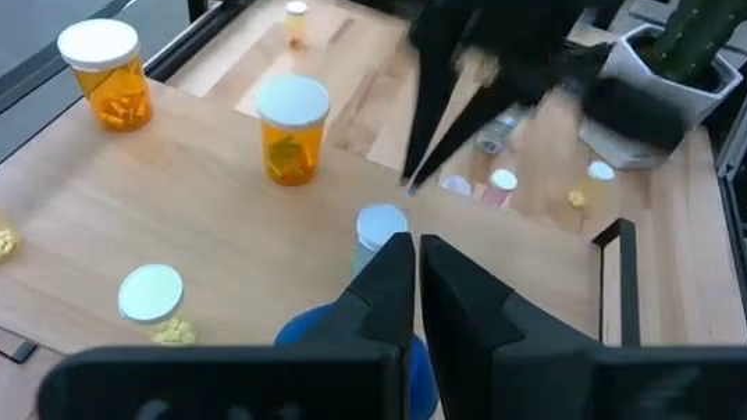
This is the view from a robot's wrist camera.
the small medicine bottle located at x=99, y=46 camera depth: 28 centimetres
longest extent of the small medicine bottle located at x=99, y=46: 7 centimetres
